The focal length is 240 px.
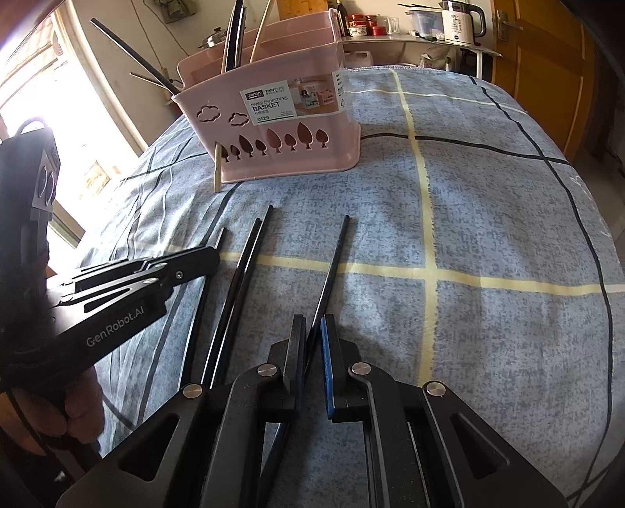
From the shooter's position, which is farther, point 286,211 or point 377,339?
point 286,211

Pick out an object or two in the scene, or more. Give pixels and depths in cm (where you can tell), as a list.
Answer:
- white kettle (461, 21)
- soft woven cloth (488, 218): 13.3 cm

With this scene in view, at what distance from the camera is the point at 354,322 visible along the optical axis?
12.4 centimetres

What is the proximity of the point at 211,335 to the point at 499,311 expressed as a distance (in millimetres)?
175

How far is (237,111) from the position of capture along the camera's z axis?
6.36 inches

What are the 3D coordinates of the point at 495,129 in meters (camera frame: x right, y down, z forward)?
(0.219, -0.157, 0.188)

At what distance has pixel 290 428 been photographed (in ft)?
0.33

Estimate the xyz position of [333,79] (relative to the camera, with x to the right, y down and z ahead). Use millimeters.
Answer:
(16, -128, 133)

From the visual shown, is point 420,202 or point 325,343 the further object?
point 420,202

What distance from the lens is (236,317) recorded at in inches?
5.60

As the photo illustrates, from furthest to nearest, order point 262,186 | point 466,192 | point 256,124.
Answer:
point 262,186 → point 256,124 → point 466,192

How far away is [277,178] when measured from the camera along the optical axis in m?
0.21

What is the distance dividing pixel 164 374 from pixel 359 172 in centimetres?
21.6

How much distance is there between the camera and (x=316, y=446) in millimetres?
93

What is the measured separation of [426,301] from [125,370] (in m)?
0.23

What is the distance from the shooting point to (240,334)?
5.37 inches

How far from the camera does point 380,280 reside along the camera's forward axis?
13.3 centimetres

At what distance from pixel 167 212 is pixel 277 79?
18.1 centimetres
